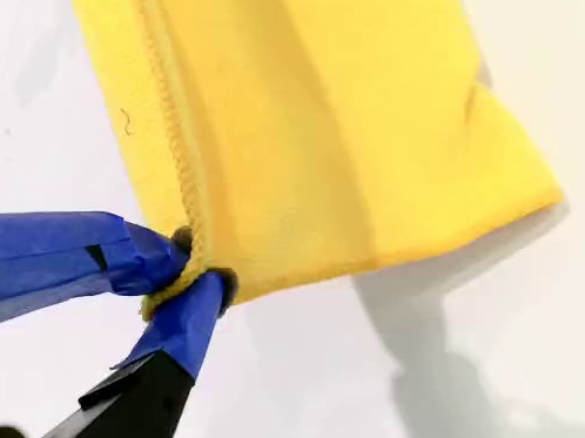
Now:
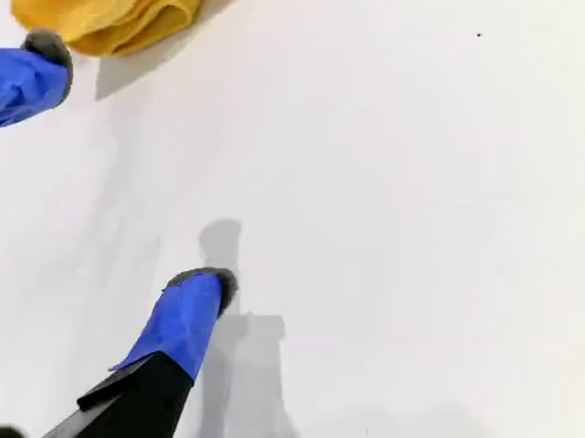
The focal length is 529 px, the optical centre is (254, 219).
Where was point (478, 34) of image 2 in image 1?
out of view
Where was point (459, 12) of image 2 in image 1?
out of view
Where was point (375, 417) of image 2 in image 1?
out of view
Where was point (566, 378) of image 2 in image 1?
out of view
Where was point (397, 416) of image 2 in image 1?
out of view
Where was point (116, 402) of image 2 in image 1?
on the gripper
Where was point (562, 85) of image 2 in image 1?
out of view
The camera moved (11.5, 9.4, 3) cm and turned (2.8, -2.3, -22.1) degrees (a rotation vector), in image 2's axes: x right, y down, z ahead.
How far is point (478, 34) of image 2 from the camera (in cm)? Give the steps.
Match in image 1: out of view, so can't triangulate
Estimated depth ≈ 14.9 cm
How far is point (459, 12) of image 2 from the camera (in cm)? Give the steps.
Match in image 1: out of view, so can't triangulate
Estimated depth ≈ 15.5 cm
